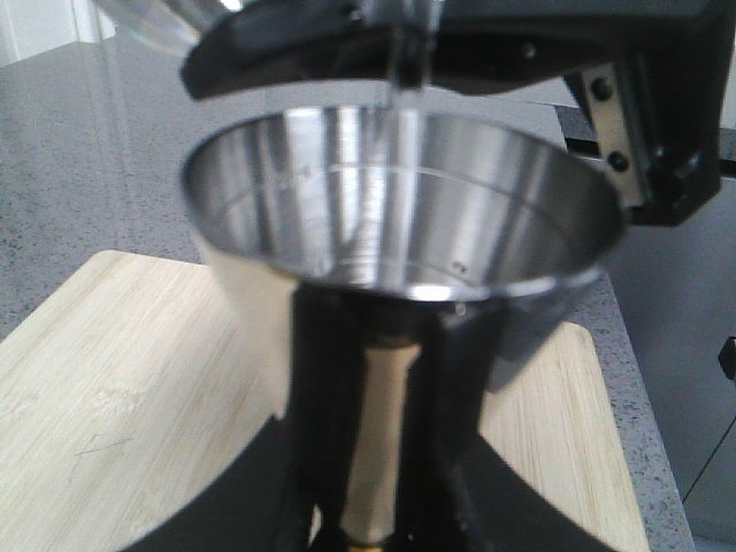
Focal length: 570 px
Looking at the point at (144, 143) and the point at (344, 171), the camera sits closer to the point at (344, 171).
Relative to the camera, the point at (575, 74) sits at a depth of 4.3 in.
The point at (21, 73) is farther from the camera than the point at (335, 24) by 21.2 in.
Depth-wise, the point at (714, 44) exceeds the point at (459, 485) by 0.9 in.
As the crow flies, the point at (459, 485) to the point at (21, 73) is 28.0 in.
